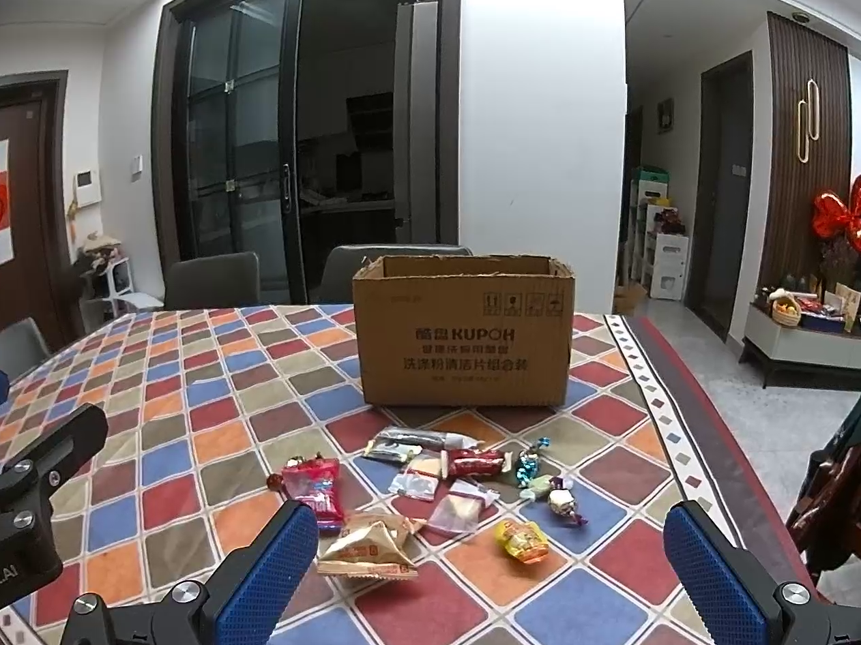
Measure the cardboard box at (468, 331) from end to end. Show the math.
Physical span: about 22.7 cm
Edge pixels: (357, 331), (571, 331)
Apparent span = 571 - 357 = 214 px
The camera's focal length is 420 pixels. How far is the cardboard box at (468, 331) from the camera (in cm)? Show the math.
Distance = focal length * physical span / apparent span = 420 * 22.7 / 214 = 44.6 cm
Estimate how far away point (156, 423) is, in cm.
42.2
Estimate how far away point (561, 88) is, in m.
1.210
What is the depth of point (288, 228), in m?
1.596
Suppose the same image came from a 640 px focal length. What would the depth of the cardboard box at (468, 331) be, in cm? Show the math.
Distance = focal length * physical span / apparent span = 640 * 22.7 / 214 = 67.9 cm
